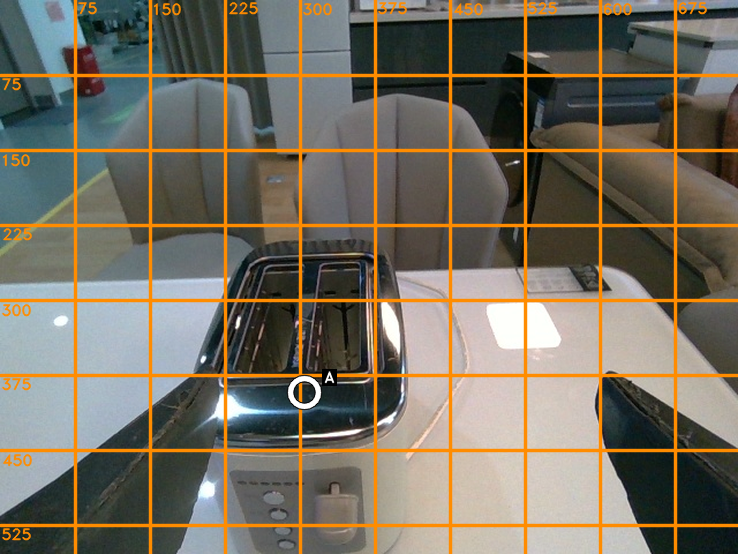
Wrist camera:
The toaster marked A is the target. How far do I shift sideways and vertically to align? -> Left by 5.0 centimeters, then down by 14.0 centimeters.
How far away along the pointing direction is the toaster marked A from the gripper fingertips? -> 14.5 centimeters.
